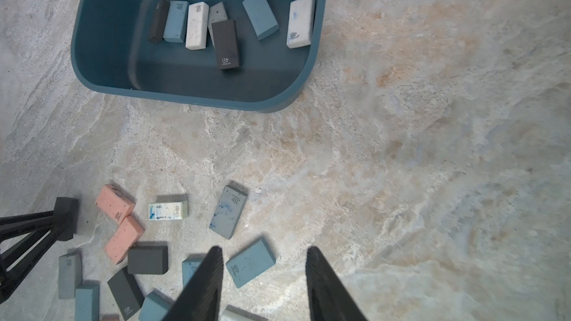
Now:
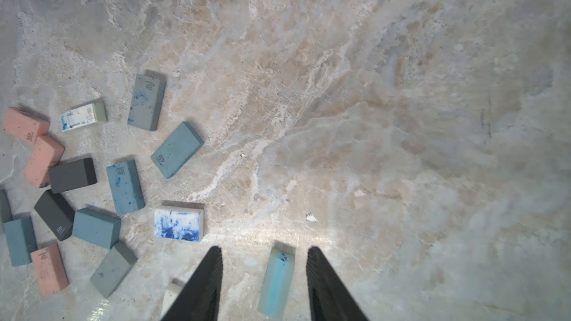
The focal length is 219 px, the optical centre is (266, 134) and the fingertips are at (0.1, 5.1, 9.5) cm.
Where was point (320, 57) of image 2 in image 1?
[396, 209]
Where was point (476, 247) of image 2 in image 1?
out of view
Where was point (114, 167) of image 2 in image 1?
[190, 265]
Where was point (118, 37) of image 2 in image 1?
[210, 146]
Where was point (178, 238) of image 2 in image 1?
out of view
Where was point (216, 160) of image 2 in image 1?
[285, 279]
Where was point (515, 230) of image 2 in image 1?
out of view
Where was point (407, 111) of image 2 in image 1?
[479, 281]
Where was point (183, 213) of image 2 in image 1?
out of view
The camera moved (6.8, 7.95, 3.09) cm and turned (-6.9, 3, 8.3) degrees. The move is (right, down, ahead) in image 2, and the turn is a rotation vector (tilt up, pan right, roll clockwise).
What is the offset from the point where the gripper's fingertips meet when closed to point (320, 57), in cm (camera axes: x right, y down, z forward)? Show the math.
In image 1: (396, 209)
Lens distortion: small, but non-square pixels can throw off triangulation
Estimated depth ≈ 17.7 cm
Right of the camera ≈ 4.4 cm
Down from the camera ≈ -5.9 cm
Offset = (right, down, depth) − fingertips = (4.4, -5.9, 17.7) − (0.1, 5.1, 9.5) = (4.3, -11.0, 8.2) cm
Between the fingers? no
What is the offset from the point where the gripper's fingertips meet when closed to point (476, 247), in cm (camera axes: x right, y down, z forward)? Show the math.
In image 1: out of view, so can't triangulate
Estimated depth ≈ 16.0 cm
Right of the camera ≈ 15.5 cm
Down from the camera ≈ 7.7 cm
Offset = (right, down, depth) − fingertips = (15.5, 7.7, 16.0) − (0.1, 5.1, 9.5) = (15.4, 2.6, 6.5) cm
Between the fingers? no
